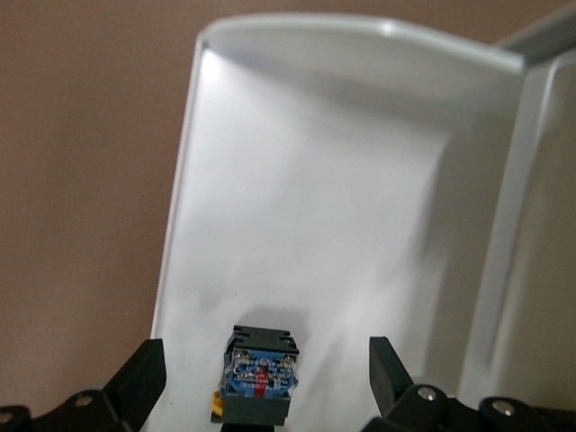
Using the camera on the wrist, should the hand be nudged up or down to point right at the button @ (260, 378)? Return JSON. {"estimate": "down"}
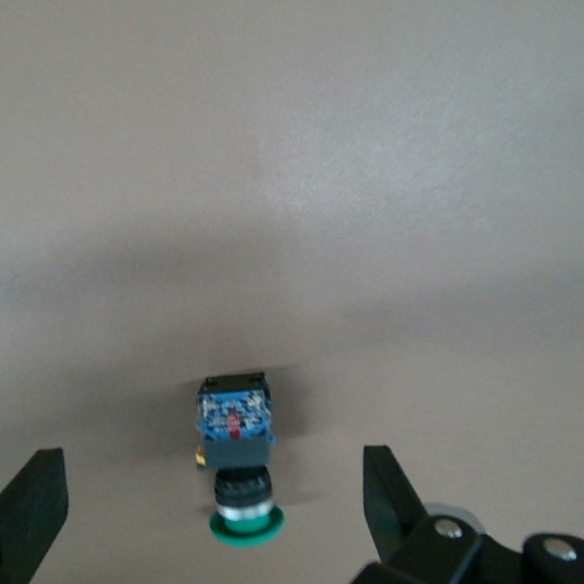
Using the camera on the wrist, should the hand be nudged up or down to point right at the button @ (238, 458)? Return JSON. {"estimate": "down"}
